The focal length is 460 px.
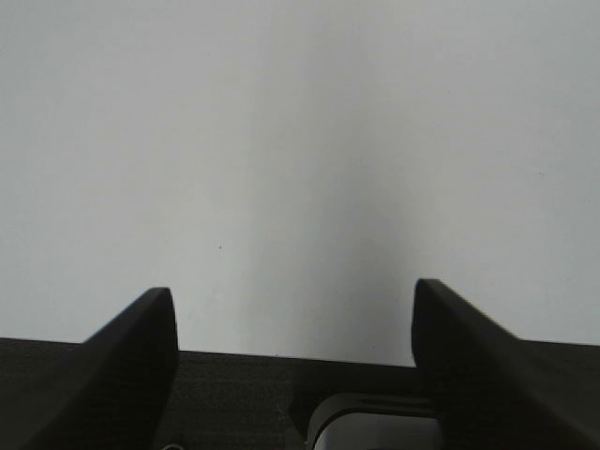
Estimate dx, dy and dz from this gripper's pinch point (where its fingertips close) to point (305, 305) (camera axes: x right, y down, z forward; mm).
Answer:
(5, 42, 219)

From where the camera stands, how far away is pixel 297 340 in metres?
0.335

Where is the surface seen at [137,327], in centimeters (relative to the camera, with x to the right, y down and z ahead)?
(-3.3, 2.5, 9.5)

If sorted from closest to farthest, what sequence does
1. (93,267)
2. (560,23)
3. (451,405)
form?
(451,405)
(93,267)
(560,23)

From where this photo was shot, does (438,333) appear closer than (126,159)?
Yes

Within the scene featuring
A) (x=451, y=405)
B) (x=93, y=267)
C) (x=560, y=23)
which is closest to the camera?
(x=451, y=405)

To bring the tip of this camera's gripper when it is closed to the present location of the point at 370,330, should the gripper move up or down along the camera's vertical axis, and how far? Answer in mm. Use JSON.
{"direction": "down", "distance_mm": 60}

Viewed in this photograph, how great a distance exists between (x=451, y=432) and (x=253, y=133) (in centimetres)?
29.1

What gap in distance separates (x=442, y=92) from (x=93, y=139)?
0.910 feet

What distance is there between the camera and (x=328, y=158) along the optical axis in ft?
1.186

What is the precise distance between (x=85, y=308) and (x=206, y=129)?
158mm

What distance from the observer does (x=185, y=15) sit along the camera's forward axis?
1.244 feet

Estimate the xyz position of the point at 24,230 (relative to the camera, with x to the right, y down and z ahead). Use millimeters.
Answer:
(-200, 19, 342)

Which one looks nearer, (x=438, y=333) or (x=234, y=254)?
(x=438, y=333)

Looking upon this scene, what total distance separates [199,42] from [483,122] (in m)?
0.237

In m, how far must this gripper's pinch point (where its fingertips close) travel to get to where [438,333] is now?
0.036

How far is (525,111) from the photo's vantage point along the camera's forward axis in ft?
1.233

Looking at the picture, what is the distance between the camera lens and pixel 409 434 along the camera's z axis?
1.060ft

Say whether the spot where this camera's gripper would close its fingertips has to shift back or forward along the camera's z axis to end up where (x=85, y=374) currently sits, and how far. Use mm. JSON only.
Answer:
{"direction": "back", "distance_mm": 42}

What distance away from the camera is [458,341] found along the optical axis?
0.306ft

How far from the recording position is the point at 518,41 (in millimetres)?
387

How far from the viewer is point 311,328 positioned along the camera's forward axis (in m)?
0.336

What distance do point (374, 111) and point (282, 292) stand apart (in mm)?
160

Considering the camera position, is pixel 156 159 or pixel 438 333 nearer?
pixel 438 333

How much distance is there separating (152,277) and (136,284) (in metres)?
0.012

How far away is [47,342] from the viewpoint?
32.9 cm

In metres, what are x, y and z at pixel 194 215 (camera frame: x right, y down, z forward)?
(-0.078, 0.008, 0.349)
